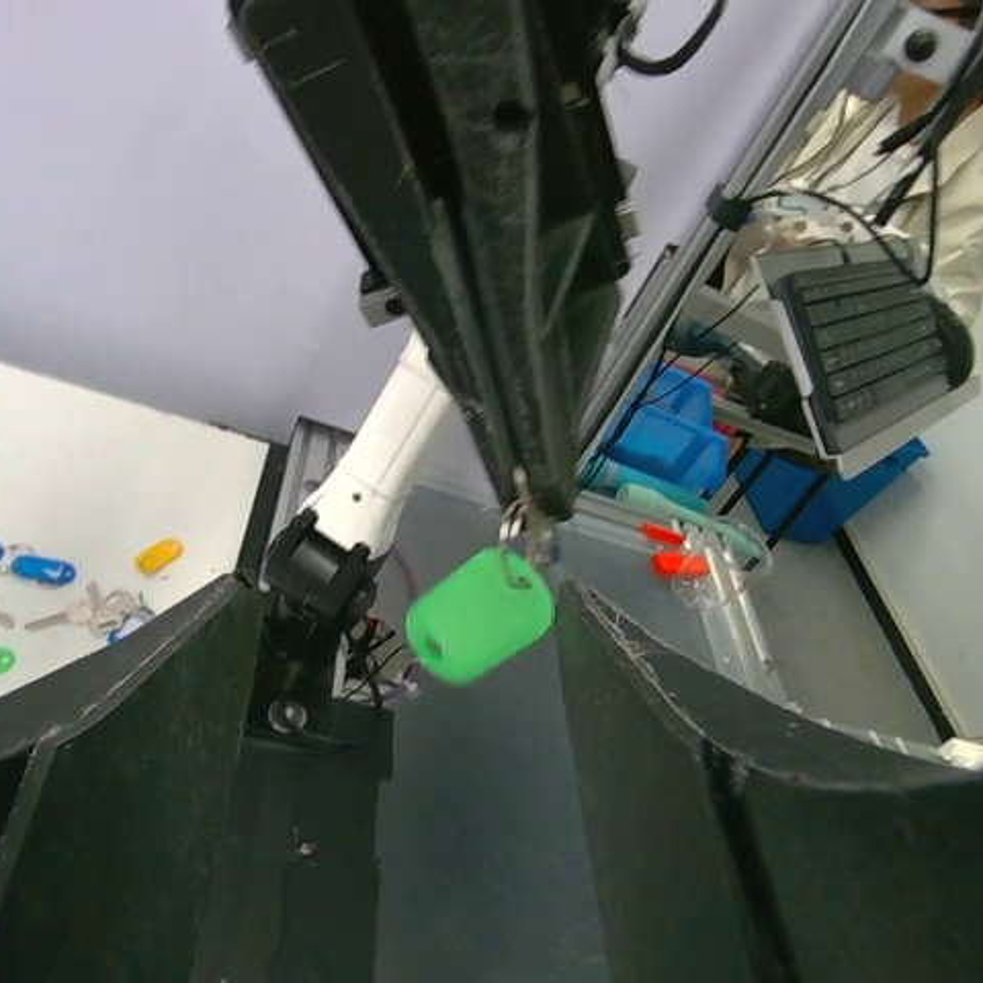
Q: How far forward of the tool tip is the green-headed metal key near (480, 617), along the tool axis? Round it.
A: 1 cm.
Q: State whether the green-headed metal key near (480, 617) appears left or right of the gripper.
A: Right.
